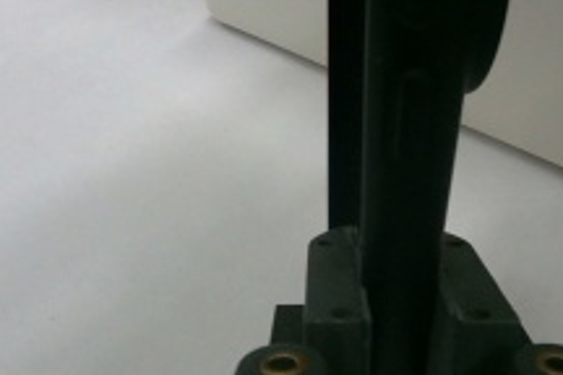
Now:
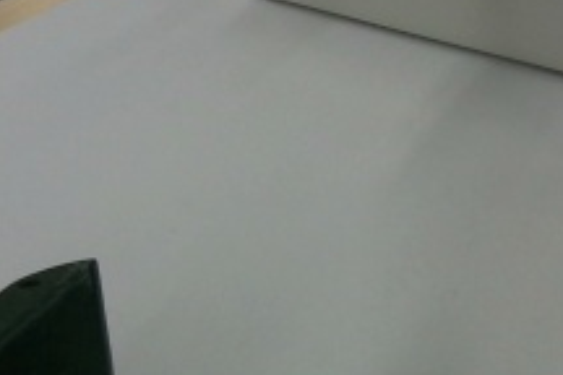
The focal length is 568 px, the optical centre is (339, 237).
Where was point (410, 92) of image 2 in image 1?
hidden
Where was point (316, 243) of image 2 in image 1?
[224, 353]
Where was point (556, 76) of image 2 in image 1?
[531, 160]
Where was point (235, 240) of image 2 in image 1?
[125, 339]
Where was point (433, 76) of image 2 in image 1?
hidden
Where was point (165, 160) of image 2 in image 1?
[61, 216]
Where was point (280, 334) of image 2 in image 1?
out of view
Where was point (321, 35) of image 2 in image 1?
[276, 76]
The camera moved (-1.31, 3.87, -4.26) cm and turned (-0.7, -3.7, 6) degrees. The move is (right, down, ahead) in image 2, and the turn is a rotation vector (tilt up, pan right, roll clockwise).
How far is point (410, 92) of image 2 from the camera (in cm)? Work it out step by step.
Match in image 1: hidden, so can't triangulate
Depth by eye ~ 31.6 cm
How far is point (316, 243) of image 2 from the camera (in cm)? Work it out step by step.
Match in image 1: (224, 353)
Lens distortion: small
Without the rotation = (224, 353) rotated by (0.7, 3.7, -6) degrees = (274, 354)
Disparity in y = 354 - 243 = 111 px
Pixels from centre = 354 - 237 = 117 px
Depth = (focal length * move down - pixels from centre * move ahead) / disparity = (568 * 3.87 - 117 * (-4.26)) / 111 = (2198.16 - (-498.42)) / 111 = 2696.58 / 111 = 24.3 cm
